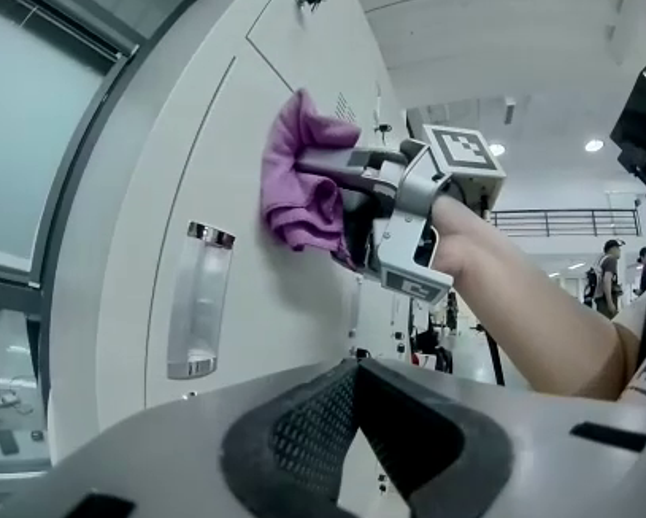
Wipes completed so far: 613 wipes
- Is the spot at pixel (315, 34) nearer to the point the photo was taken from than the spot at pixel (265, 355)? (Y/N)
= N
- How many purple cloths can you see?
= Just one.
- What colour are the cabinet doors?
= The cabinet doors are white.
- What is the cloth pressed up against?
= The white cabinet door.
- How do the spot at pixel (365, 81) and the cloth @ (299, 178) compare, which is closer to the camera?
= cloth @ (299, 178)
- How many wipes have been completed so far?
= So far, 613 wipes have been completed.
